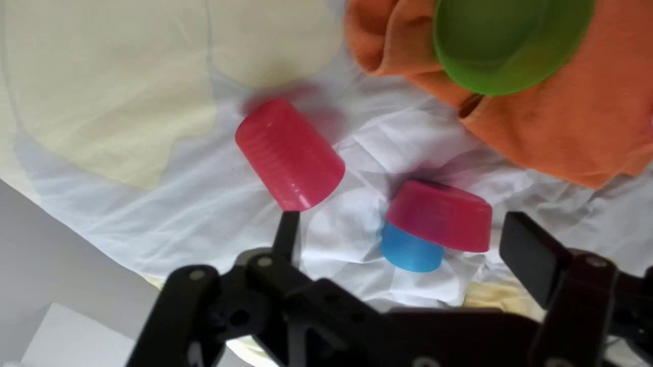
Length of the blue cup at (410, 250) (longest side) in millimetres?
That's around 70 mm.
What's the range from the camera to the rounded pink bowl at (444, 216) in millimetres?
375 mm from the camera.
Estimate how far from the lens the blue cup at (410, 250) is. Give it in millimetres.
Approximately 403 mm.
